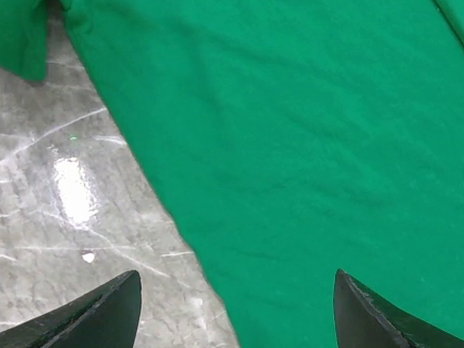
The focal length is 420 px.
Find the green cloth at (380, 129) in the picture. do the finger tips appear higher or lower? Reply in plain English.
The finger tips are lower in the picture.
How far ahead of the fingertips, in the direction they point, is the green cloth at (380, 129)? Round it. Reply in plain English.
The remaining forward travel before the fingers are even with the green cloth at (380, 129) is 7 inches.
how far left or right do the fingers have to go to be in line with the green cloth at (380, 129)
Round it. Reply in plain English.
The horizontal offset in the image from the tool tip to the green cloth at (380, 129) is 4 inches right.
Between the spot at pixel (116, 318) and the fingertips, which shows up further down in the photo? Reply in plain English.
In the photo, the spot at pixel (116, 318) appears further down.
